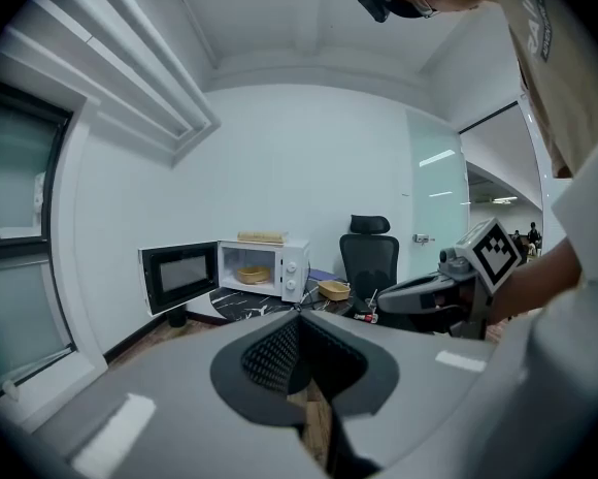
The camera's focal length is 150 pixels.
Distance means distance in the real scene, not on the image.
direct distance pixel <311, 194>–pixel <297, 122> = 2.4 ft
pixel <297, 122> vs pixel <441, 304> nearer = pixel <441, 304>
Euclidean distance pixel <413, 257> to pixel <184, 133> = 8.8 ft
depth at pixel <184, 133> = 4.0 ft
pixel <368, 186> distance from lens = 4.2 ft
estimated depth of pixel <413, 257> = 4.3 ft
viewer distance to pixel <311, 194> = 4.2 ft
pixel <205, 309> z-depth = 4.4 ft
